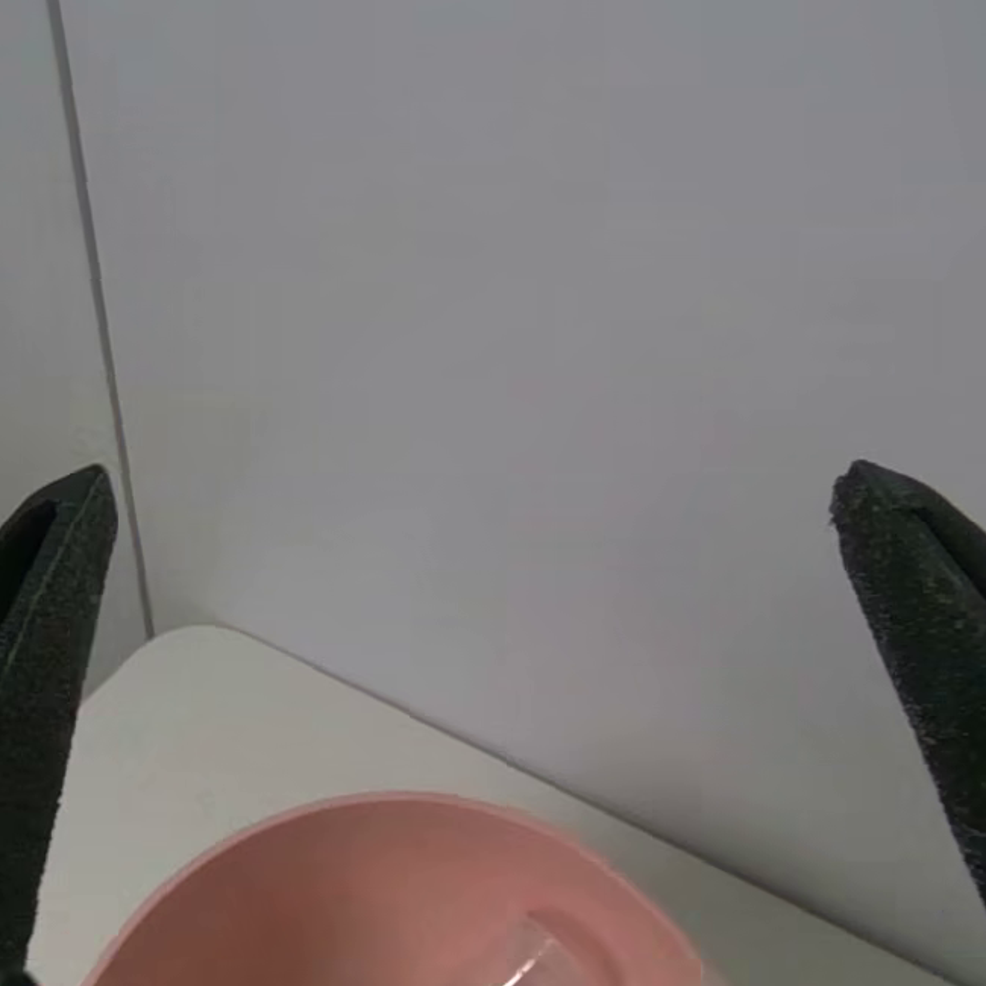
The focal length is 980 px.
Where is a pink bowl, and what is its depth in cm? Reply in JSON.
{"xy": [292, 948], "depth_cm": 25.7}
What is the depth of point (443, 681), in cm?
33.9
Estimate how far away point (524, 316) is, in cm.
23.6
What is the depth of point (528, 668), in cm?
31.4
